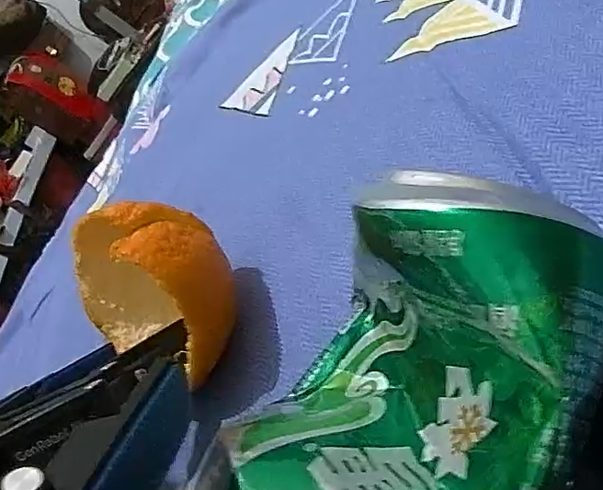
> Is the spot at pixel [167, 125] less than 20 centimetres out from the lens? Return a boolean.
false
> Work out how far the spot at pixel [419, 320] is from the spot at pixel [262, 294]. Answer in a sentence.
The distance from the spot at pixel [419, 320] to the spot at pixel [262, 294] is 14.5 centimetres.
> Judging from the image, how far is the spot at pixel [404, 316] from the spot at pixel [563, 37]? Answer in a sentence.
A string stretched from the spot at pixel [404, 316] to the spot at pixel [563, 37] would measure 13.3 centimetres.
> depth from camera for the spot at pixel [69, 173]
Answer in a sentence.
In camera coordinates, the spot at pixel [69, 173] has a depth of 216.4 centimetres.
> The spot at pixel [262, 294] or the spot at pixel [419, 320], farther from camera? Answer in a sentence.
Between the spot at pixel [262, 294] and the spot at pixel [419, 320], the object deeper in the scene is the spot at pixel [262, 294].
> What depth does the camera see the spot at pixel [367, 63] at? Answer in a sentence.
In camera coordinates, the spot at pixel [367, 63] has a depth of 28.1 centimetres.
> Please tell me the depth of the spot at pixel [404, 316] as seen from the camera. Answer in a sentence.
Measured from the camera, the spot at pixel [404, 316] is 10.1 centimetres away.
